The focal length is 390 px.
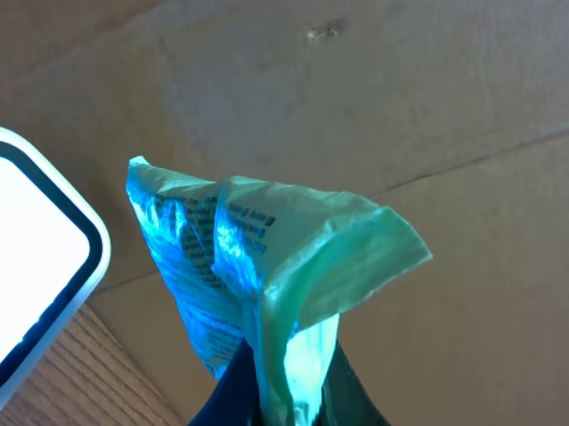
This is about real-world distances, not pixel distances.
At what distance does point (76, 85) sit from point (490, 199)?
0.845ft

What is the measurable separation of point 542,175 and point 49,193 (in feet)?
0.870

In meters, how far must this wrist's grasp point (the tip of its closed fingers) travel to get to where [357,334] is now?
0.211

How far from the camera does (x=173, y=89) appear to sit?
0.221m

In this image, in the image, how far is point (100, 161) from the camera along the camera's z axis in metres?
0.243

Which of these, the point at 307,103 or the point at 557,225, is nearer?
the point at 307,103

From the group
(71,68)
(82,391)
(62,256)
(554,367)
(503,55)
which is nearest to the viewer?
(62,256)

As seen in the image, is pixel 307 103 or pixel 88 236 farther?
pixel 307 103

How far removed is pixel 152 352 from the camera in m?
0.311

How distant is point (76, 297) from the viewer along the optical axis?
17.7 centimetres

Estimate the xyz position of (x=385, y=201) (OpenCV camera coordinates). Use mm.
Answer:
(64, -7, 241)

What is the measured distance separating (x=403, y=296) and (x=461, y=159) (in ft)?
0.345

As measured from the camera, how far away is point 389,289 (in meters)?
0.270

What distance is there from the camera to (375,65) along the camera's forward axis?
0.207 m

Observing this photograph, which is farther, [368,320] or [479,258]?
[368,320]

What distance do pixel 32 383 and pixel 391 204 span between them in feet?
0.788

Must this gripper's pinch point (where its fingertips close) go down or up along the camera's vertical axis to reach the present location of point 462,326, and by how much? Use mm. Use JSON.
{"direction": "down", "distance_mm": 49}

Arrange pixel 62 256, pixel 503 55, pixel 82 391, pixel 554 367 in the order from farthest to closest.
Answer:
pixel 554 367, pixel 82 391, pixel 503 55, pixel 62 256

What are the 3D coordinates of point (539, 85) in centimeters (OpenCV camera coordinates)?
(13.9, -6.9, 20.5)

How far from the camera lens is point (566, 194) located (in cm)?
23.0

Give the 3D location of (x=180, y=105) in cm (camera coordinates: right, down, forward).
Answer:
(-6.0, -6.3, 22.5)

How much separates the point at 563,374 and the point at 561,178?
0.562ft

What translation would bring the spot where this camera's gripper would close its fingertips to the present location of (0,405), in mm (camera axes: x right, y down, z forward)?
(-110, 40, 53)

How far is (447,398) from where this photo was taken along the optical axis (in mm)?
316

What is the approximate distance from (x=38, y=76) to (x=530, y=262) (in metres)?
0.328

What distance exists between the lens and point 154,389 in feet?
1.029

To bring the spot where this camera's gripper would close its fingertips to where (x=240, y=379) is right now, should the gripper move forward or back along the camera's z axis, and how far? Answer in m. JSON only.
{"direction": "back", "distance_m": 0.027}
